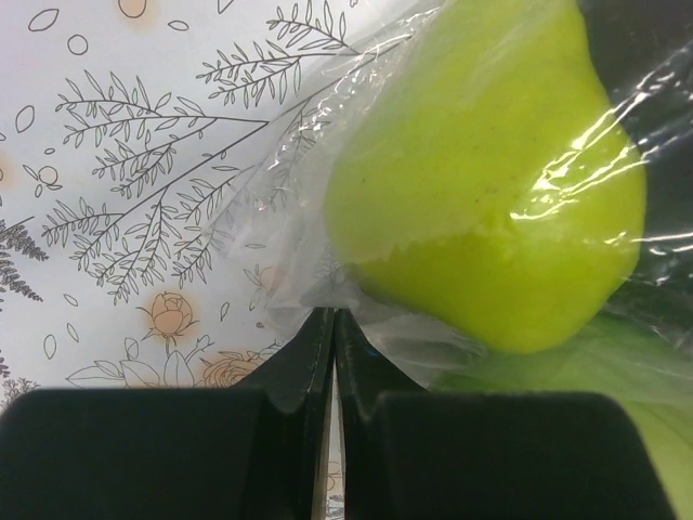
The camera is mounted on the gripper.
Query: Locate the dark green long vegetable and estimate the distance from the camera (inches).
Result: no dark green long vegetable in view
Query: Could you estimate how far the light green fruit located at [487, 184] is from the camera? Give it in inches. A rough figure will do.
Result: 3 in
